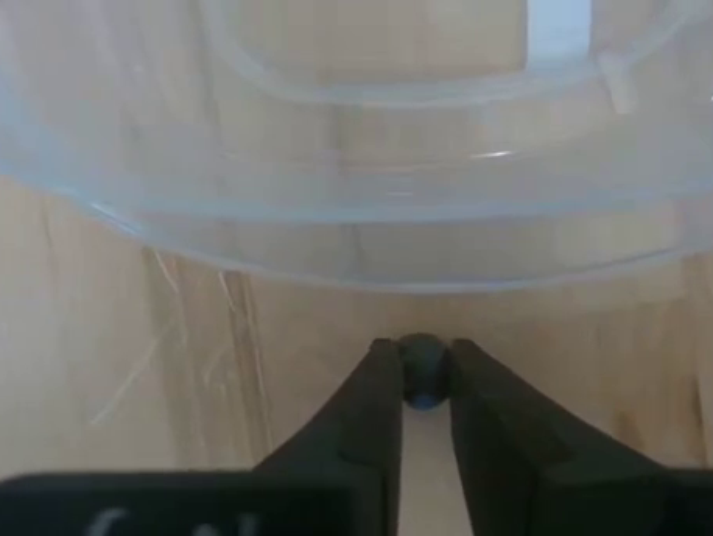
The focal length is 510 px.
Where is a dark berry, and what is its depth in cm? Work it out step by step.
Location: (421, 370)
Opposite edges: (423, 334), (430, 409)
Span in the image = sqrt((430 - 423)**2 + (409 - 334)**2) = 75 px
True span ~ 1.6 cm
Distance from the camera = focal length * true span / span in the image = 510 * 1.6 / 75 = 10.9 cm
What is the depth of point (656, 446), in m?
0.110
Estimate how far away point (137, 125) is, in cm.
11.2
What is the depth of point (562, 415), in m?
0.069
